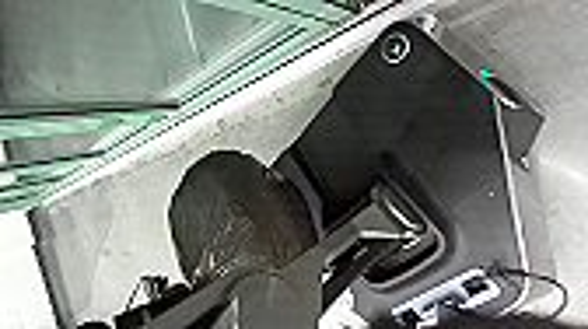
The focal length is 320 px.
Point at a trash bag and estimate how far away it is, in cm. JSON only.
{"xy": [243, 225], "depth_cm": 52.9}
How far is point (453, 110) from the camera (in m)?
0.581
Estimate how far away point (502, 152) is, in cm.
53.5
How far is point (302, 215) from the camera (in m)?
0.581
